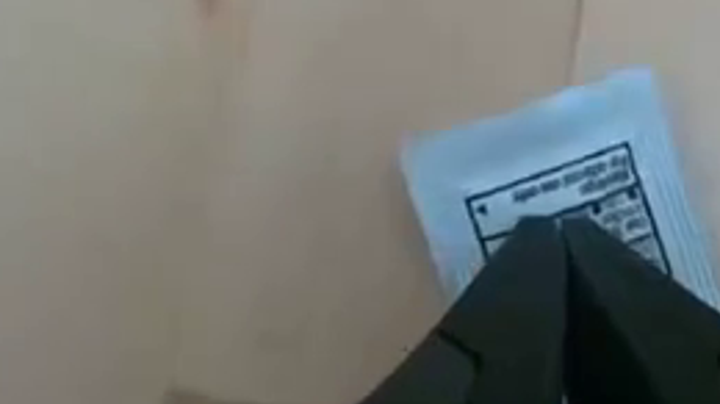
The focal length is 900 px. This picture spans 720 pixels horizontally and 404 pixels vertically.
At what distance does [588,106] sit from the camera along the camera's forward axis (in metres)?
0.11

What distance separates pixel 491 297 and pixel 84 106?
66mm

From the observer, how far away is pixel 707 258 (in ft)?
0.36

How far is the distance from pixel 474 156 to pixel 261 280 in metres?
0.03

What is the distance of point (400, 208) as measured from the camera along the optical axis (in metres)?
0.12

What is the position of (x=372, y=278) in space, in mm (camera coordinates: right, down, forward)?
(2, 9, 117)

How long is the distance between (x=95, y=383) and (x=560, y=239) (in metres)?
0.06

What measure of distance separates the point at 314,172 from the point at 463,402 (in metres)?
0.06

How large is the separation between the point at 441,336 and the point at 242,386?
48 millimetres

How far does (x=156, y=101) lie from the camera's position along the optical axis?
4.80 inches

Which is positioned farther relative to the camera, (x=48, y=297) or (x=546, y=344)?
(x=48, y=297)

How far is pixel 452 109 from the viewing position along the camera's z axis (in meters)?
0.12

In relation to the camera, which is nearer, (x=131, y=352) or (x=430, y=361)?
(x=430, y=361)

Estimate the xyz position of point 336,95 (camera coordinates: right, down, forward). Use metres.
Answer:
(-0.003, -0.014, 0.119)

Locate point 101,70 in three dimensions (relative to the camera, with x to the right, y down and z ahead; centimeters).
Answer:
(-3.4, -1.8, 12.3)

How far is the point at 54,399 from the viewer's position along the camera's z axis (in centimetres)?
12.1

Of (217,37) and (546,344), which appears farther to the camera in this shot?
(217,37)

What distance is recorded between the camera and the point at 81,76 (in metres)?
0.12

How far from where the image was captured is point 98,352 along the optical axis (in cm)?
12.1

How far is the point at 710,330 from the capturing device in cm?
7.5

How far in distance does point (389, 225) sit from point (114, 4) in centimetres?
4.8
